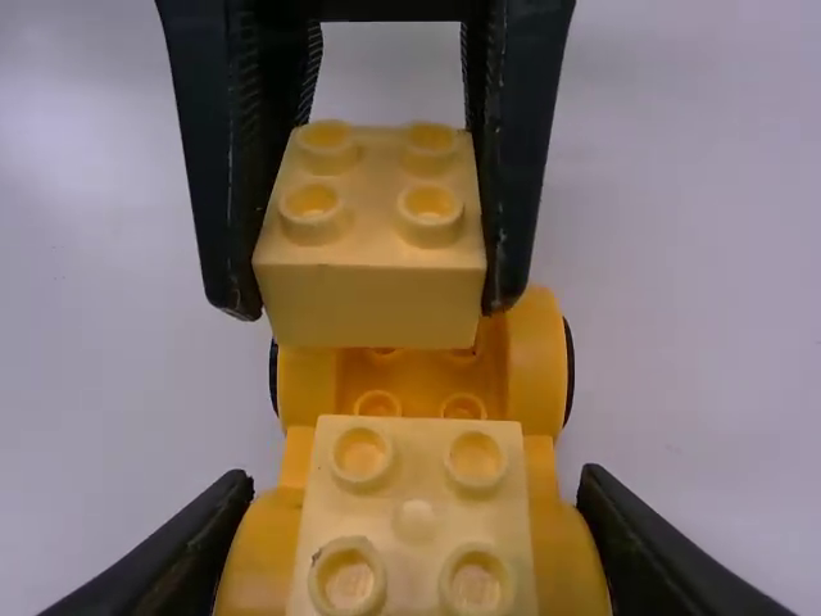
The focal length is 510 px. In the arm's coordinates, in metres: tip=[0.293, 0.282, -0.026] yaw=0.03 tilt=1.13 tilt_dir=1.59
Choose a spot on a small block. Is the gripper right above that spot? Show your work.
Small block: at (413, 521)
Spot straight below the gripper: (415, 498)
Gap right in the picture ≈ 0.000 m
Gap up in the picture ≈ -0.012 m
Picture right, in the arm's axes = (cos(yaw), sin(yaw)) = (cos(0.03), sin(0.03)) = (1.000, 0.030)
Picture up, in the arm's axes = (-sin(yaw), cos(yaw)) = (-0.030, 1.000)
Move = gap right · picture right + gap up · picture up = 0.000 · (1.000, 0.030) + (-0.012) · (-0.030, 1.000) = (0.000, -0.012) m
New position = tip + move = (0.293, 0.282) + (0.000, -0.012) = (0.293, 0.270) m
Distance to move = √(0.000² + (-0.012)²) = 0.012 m
Lined up (within 0.02 m)? 0.012 < 0.02, so yes
